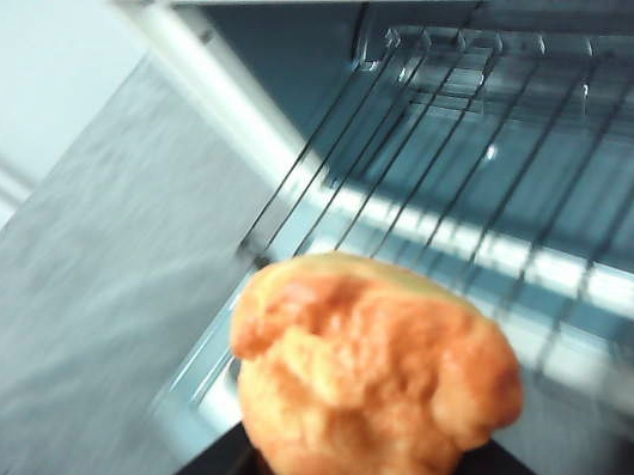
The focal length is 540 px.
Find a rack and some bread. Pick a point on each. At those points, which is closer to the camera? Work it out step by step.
Rack: at (532, 181), depth ≈ 29.6 cm
Bread: at (371, 418), depth ≈ 8.2 cm
Depths: 8.2 < 29.6
Closer: bread
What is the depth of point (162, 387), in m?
0.39
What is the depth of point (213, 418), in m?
0.35
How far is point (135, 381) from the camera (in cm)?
40.9
